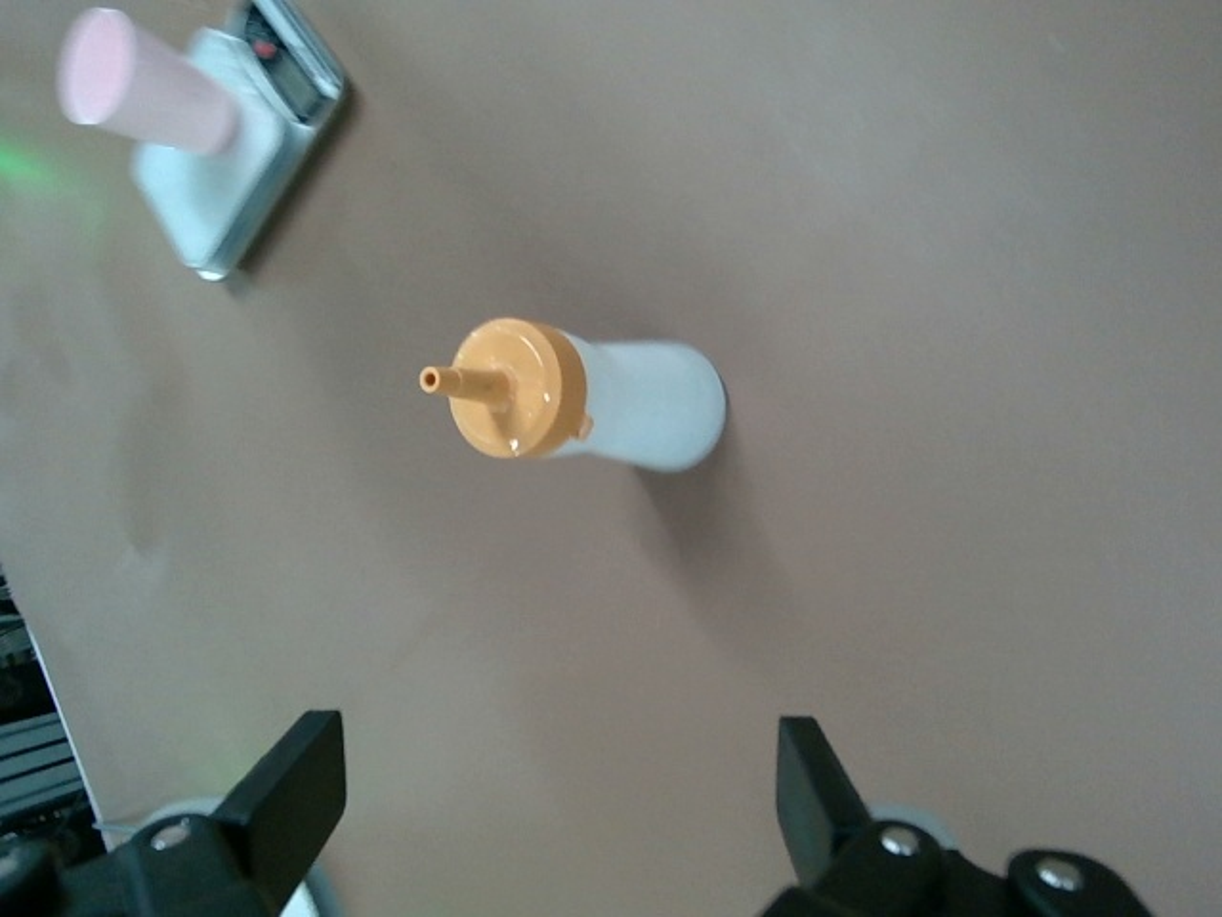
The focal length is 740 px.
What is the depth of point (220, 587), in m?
0.625
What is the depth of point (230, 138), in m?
0.563
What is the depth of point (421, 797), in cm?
51.1
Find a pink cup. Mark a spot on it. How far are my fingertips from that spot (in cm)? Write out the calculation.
Where the fingertips would meet: at (567, 730), depth ~ 16.4 cm
Pink cup: at (125, 85), depth ~ 48.5 cm
Forward = object depth - fingertip depth = 48.5 - 16.4 = 32.1 cm
Right of the fingertips ~ -31.5 cm
Down from the fingertips ~ -30.9 cm
Straight-line distance = sqrt(forward**2 + right**2 + down**2) = sqrt(32.1**2 + (-31.5)**2 + (-30.9)**2) = 54.6 cm
